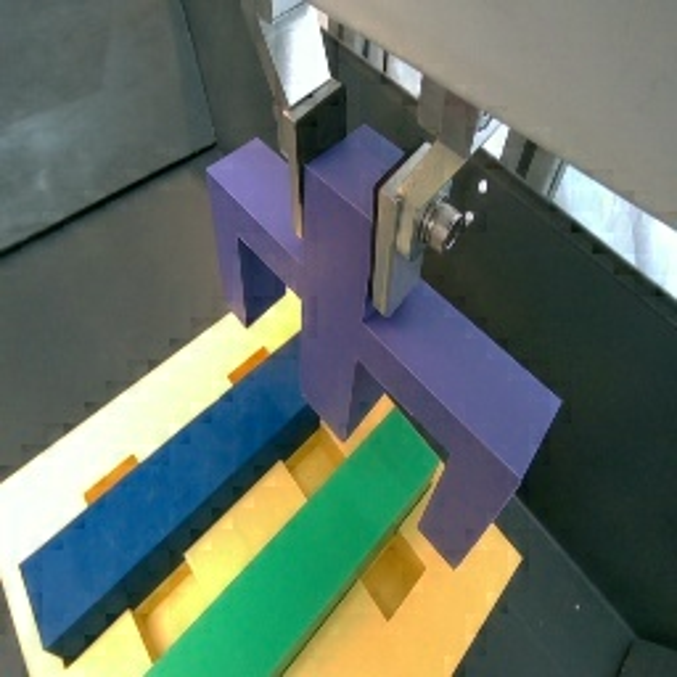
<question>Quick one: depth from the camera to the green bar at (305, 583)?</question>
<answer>0.21 metres</answer>
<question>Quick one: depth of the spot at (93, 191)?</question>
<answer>0.44 metres</answer>
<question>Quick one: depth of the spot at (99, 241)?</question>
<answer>0.42 metres</answer>
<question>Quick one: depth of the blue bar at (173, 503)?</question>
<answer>0.22 metres</answer>
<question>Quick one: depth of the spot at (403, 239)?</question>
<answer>0.11 metres</answer>
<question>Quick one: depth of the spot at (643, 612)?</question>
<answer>0.27 metres</answer>
